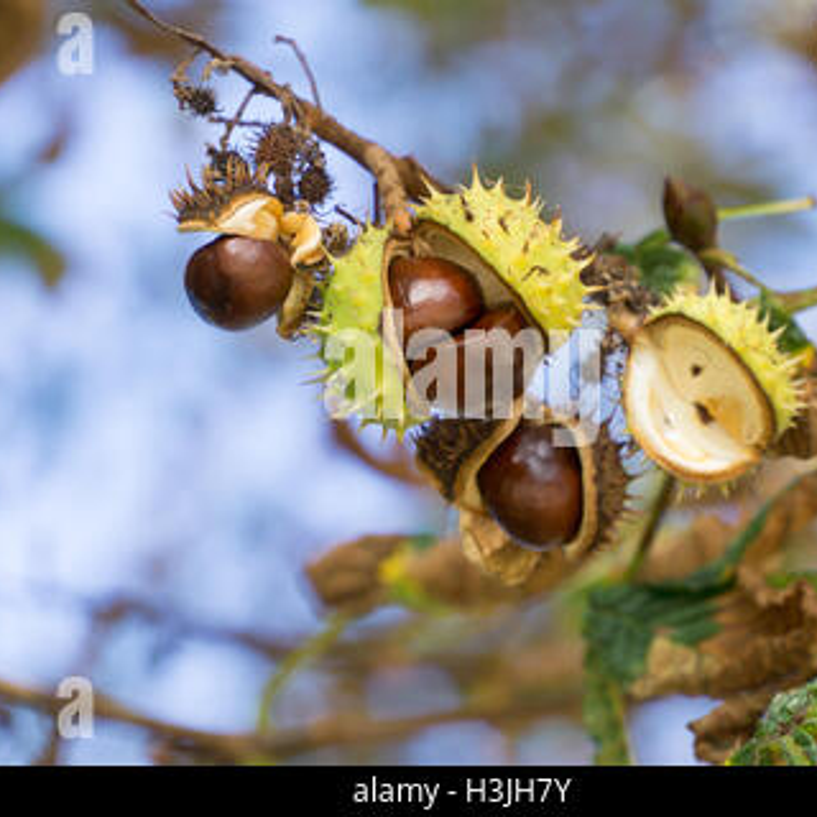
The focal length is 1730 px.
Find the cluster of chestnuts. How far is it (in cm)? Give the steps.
Position in the image: (491, 340)
Edges: (174, 202), (746, 468)
Size in the image = sqrt((746 - 174)^2 + (468 - 202)^2) = 631 px
Actual size ≈ 14.3 cm
Depth = focal length * actual size / size in the image = 1730 * 14.3 / 631 = 39.2 cm
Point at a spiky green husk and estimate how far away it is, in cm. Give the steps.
Position in the image: (494, 243)
Edges: (325, 363), (560, 223)
Size in the image = sqrt((560 - 325)^2 + (363 - 223)^2) = 274 px
Actual size ≈ 6.0 cm
Depth = focal length * actual size / size in the image = 1730 * 6.0 / 274 = 37.9 cm
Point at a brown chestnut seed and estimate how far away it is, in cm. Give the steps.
Position in the image: (534, 488)
Edges: (517, 430), (552, 545)
Size in the image = sqrt((552 - 517)^2 + (545 - 430)^2) = 120 px
Actual size ≈ 2.8 cm
Depth = focal length * actual size / size in the image = 1730 * 2.8 / 120 = 40.4 cm
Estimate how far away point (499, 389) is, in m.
0.39
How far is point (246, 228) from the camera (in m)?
0.38
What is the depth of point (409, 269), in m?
0.39
